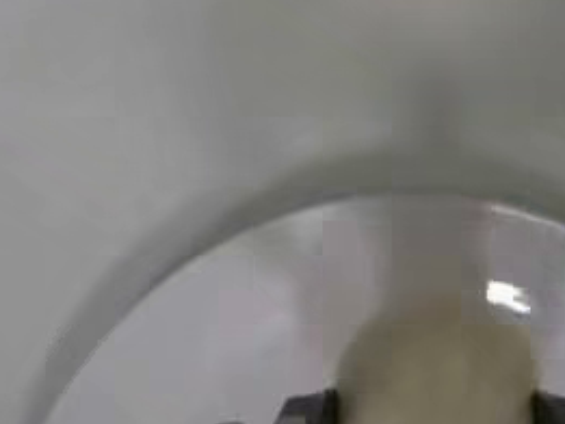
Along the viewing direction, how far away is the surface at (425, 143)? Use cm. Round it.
32

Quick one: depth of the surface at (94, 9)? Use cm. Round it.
33

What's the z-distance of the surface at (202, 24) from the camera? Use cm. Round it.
33

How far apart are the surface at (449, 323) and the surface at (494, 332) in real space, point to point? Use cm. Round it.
2

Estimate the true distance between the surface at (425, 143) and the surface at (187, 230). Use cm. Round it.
11

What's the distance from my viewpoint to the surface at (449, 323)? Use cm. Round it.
30

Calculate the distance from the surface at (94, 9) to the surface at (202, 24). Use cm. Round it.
5

